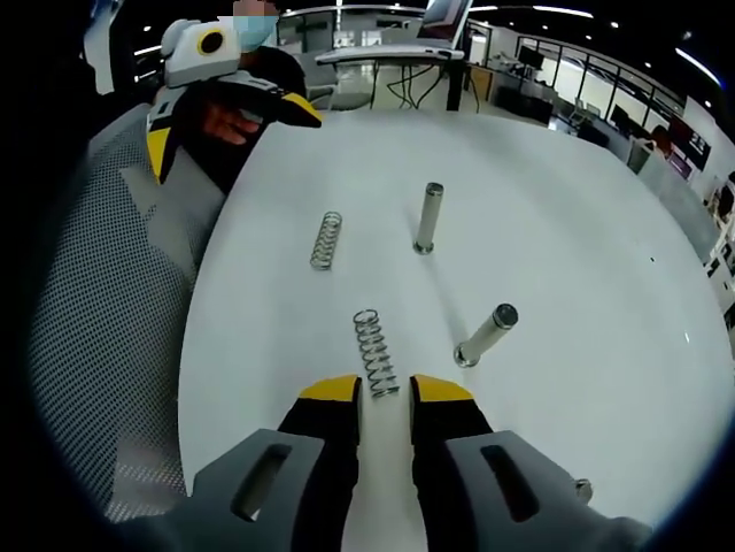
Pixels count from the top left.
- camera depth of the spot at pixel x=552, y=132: 47.8 centimeters
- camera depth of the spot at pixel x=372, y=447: 10.5 centimeters
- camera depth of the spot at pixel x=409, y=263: 18.0 centimeters
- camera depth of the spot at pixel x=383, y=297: 16.3 centimeters
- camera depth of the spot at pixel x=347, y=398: 8.6 centimeters
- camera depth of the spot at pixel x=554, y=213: 22.9 centimeters
